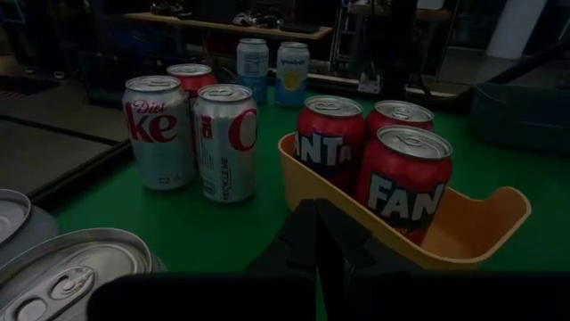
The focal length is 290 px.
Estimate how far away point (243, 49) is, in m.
0.58
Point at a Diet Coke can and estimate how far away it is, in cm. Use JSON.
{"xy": [224, 107], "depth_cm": 27.4}
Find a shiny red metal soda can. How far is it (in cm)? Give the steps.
Position in the image: (394, 111)
Edge pixels: (366, 119), (432, 113)
Size in the image = √((432 - 366)² + (119 - 113)²) = 66 px
Physical size ≈ 6.3 cm
Depth = focal length · physical size / size in the image = 290 · 6.3 / 66 = 27.7 cm
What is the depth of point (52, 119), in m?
2.56
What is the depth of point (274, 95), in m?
0.67
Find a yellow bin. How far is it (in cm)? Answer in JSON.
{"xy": [476, 224], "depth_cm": 27.6}
